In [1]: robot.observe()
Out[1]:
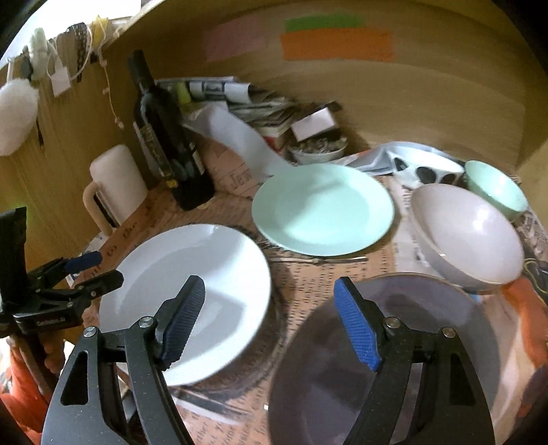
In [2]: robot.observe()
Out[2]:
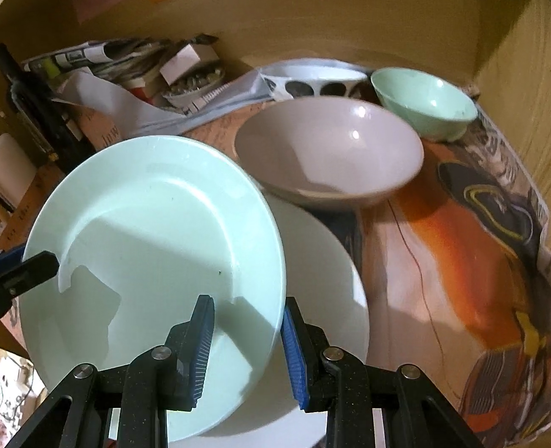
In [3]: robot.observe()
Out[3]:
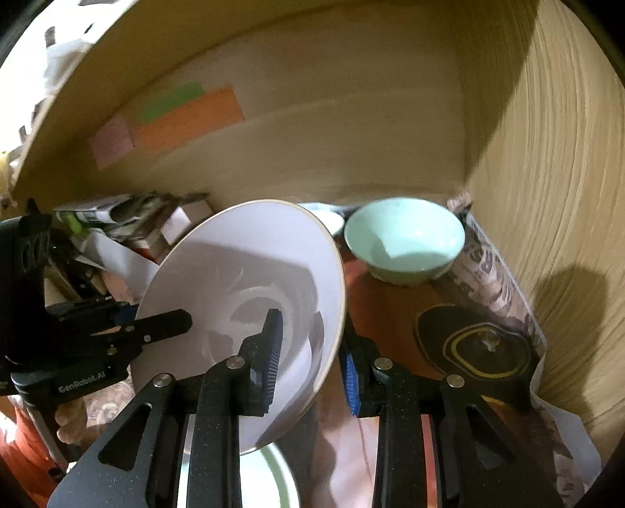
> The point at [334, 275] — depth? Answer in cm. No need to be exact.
~10 cm
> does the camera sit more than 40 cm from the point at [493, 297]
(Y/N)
N
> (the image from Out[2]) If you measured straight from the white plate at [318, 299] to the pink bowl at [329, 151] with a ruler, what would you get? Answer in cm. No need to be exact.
~17 cm
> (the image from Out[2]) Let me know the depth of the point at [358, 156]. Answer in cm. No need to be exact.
~24 cm
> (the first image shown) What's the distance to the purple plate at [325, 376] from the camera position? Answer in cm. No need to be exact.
~12 cm
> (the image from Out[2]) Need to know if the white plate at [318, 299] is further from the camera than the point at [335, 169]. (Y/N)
N
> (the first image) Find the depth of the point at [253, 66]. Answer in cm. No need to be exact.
~33 cm
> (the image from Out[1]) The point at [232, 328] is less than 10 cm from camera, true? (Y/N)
N
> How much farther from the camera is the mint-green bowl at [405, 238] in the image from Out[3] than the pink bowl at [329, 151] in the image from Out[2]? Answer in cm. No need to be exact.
5 cm
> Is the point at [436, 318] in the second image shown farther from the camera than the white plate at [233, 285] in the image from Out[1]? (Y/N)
N
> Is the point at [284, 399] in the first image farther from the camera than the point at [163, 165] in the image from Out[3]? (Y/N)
N
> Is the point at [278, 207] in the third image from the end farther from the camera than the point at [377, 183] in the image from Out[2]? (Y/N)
Y
